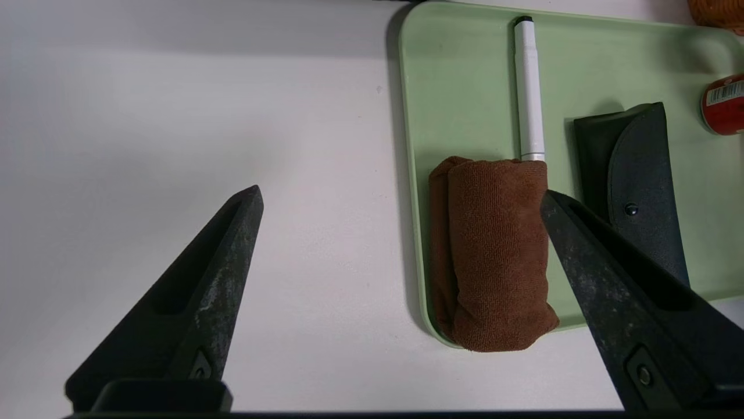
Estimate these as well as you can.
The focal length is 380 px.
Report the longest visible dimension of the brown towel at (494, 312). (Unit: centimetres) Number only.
12.4

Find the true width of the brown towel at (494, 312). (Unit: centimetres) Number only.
7.9

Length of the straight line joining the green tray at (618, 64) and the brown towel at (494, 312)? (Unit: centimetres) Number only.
27.9

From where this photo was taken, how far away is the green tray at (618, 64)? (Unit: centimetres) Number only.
35.0

